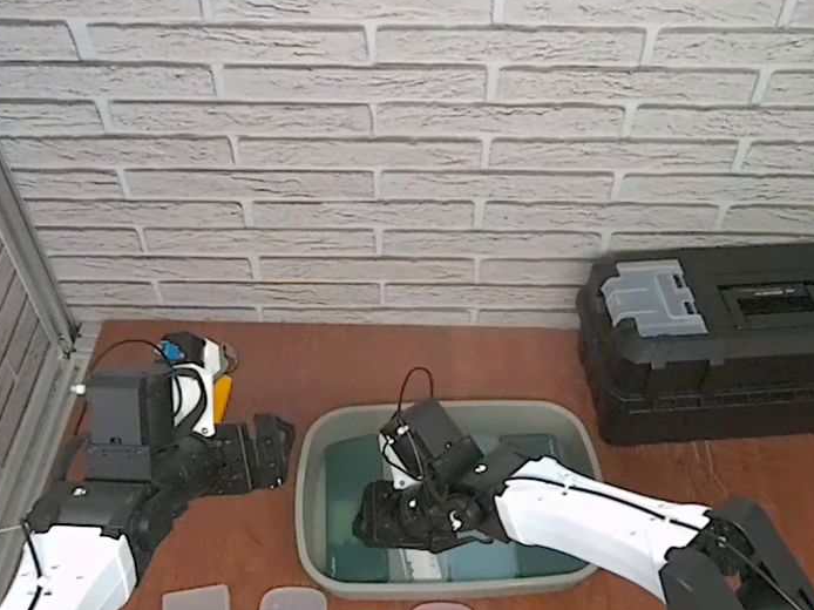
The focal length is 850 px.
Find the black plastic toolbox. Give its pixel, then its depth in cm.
(771, 345), 99.1 cm
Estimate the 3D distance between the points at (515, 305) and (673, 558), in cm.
70.8
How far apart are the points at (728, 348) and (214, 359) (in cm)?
58.3
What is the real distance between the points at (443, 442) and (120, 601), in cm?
32.7
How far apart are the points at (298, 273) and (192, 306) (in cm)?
16.8
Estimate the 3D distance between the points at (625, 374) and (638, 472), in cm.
15.8
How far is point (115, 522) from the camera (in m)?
0.57
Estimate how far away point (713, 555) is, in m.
0.61
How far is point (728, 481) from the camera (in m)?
1.08
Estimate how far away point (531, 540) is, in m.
0.70
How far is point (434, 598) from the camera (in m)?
0.96
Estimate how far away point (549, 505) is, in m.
0.68
